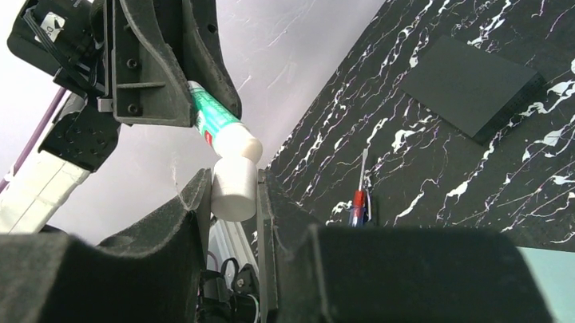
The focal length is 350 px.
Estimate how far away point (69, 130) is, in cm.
32.3
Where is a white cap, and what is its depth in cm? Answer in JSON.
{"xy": [234, 183], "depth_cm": 13.8}
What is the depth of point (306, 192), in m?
0.66
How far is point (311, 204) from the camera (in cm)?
63.3
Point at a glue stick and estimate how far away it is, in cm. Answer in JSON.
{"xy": [225, 131], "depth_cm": 16.1}
